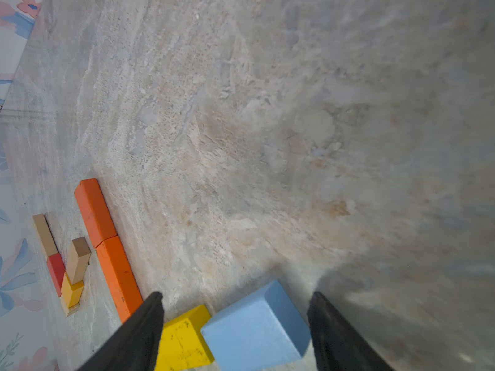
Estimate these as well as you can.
Operator: What's the sideways correction so the jaws line up with the light blue block located at (256, 328)?
Robot: right by 0.3 inches
